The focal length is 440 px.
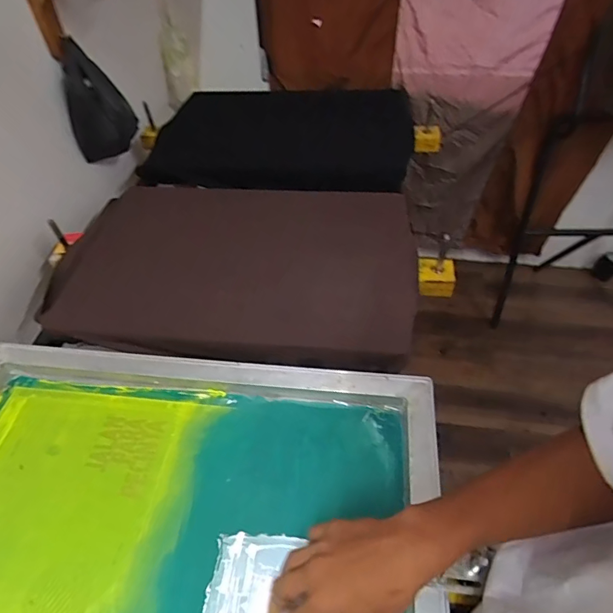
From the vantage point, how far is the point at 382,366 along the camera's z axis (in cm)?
69.2

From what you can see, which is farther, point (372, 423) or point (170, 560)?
point (372, 423)

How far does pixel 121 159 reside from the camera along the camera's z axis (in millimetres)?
1121

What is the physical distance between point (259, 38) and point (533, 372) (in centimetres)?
150.0

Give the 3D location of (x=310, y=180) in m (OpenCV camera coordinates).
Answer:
(0.013, -0.384, 1.338)

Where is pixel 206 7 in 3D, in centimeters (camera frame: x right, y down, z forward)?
(-29.5, -88.1, 129.6)

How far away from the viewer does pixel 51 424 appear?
614 millimetres

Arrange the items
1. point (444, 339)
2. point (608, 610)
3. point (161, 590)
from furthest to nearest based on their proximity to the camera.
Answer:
point (444, 339), point (161, 590), point (608, 610)

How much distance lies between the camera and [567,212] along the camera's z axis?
6.407 ft

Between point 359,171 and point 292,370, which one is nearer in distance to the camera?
point 292,370

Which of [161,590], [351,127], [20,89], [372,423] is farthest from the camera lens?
[351,127]

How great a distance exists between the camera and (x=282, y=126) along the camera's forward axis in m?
1.238

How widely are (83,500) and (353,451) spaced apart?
345mm

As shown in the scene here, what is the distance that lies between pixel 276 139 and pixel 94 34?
0.599 meters

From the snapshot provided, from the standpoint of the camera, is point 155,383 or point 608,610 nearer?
point 608,610

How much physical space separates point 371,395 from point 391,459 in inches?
3.48

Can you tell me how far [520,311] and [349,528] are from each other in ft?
5.449

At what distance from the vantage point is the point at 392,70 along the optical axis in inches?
56.41

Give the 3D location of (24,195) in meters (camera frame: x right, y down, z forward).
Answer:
(-0.648, -0.255, 1.003)

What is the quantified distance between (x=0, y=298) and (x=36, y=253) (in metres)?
0.129

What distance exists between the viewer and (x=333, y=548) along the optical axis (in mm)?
366

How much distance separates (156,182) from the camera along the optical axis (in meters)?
1.076

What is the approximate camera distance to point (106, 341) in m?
0.727
